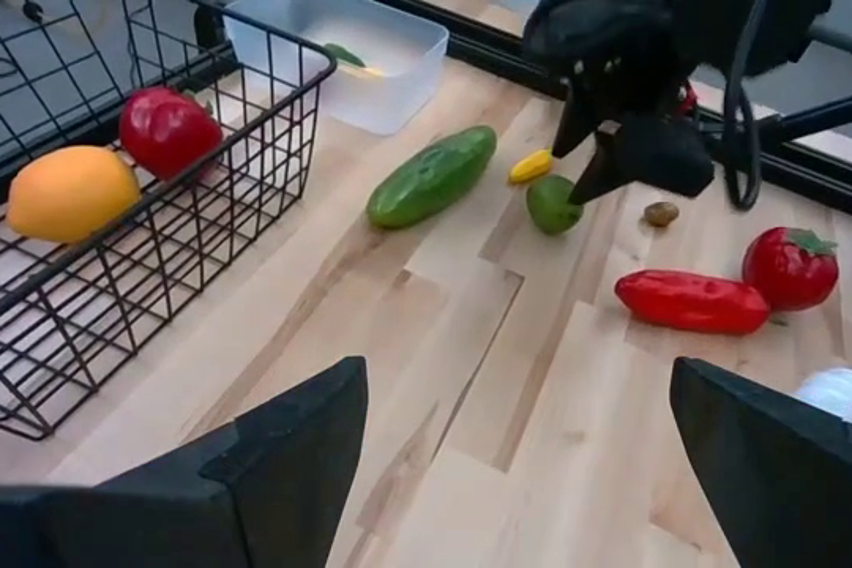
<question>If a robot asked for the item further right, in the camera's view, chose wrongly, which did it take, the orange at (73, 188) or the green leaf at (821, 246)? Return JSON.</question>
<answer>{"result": "the orange"}</answer>
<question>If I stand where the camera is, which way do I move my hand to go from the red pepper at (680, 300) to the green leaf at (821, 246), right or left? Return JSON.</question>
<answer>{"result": "right"}</answer>
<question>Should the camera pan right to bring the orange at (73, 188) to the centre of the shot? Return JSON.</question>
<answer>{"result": "no"}</answer>
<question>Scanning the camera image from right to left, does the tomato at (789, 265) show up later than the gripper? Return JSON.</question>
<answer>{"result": "no"}</answer>
